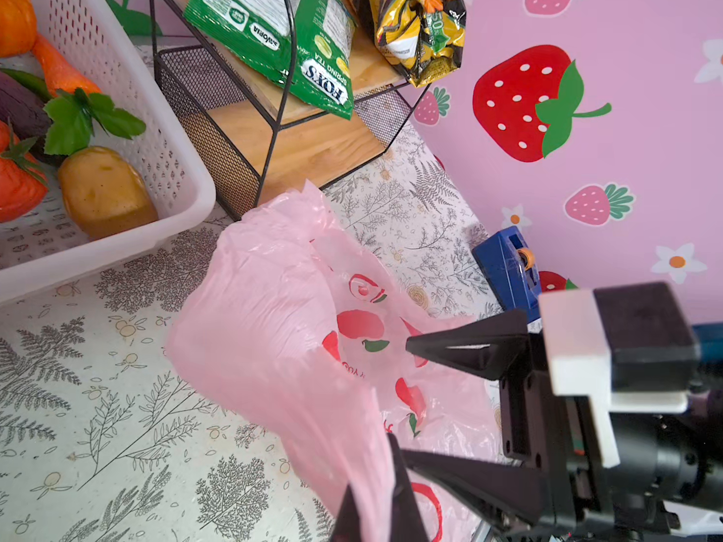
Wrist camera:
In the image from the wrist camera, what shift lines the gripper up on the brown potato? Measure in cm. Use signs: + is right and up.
-22.9, 0.5
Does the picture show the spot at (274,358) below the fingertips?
no
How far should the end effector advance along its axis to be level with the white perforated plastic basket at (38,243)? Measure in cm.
20.8
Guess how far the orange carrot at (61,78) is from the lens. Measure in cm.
29.4
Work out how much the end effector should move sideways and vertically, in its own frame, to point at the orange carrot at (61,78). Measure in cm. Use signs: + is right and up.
-28.0, 9.5
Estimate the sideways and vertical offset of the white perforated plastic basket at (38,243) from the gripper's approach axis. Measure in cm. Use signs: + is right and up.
-29.6, -2.6
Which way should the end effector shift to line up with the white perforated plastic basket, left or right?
left
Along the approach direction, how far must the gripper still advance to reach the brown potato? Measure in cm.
21.5
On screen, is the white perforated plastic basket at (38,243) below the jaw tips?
no
